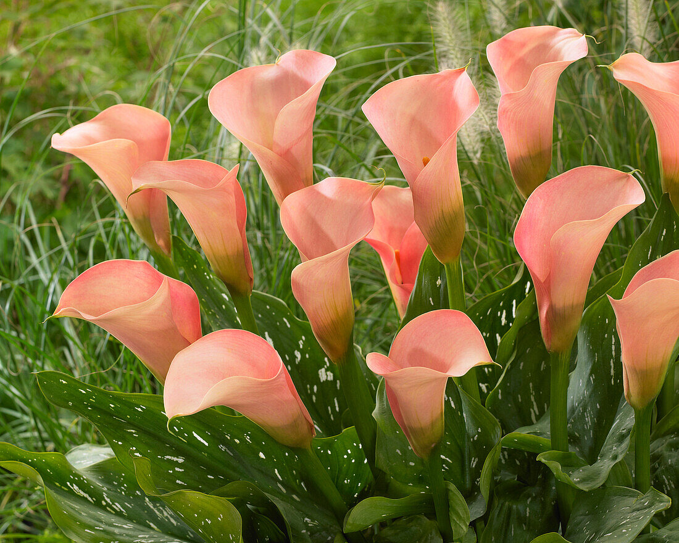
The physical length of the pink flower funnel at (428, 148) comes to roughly 99 millimetres.
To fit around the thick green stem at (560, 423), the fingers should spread 9 millimetres.
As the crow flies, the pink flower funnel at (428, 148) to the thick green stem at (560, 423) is 163 millimetres.
